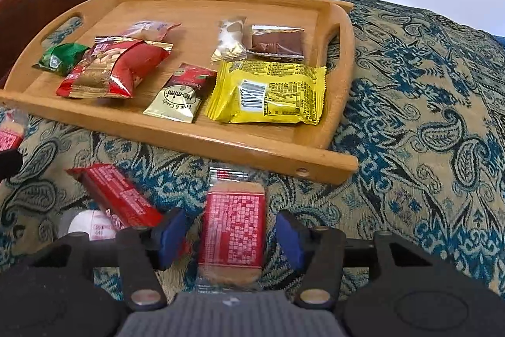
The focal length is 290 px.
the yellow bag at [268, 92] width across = 8.2 cm.
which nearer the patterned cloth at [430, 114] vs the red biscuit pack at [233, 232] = The red biscuit pack.
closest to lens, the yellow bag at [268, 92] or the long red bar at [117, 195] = The long red bar.
